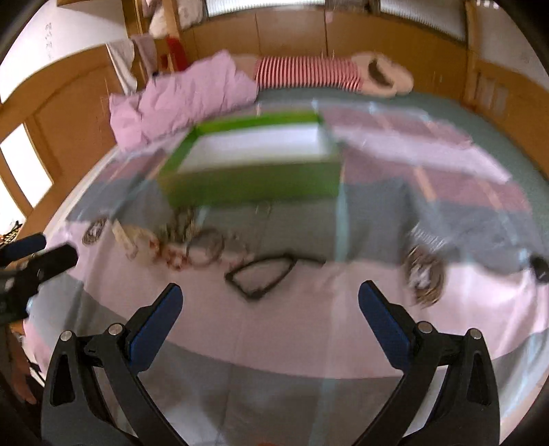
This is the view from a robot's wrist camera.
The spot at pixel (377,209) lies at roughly 11.1 inches from the camera.
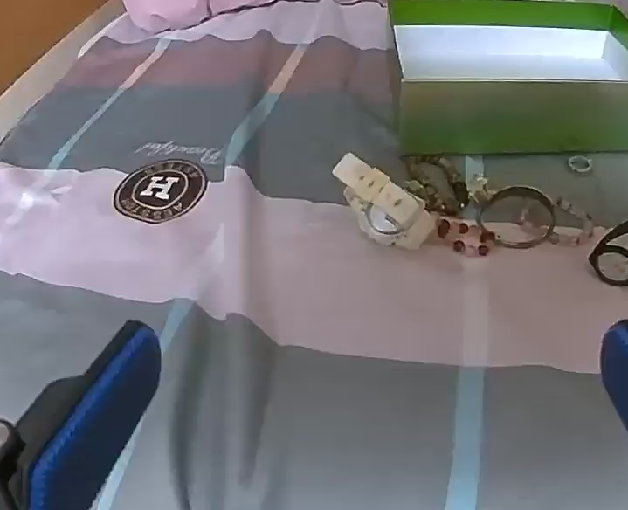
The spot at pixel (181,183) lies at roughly 17.3 inches from the camera.
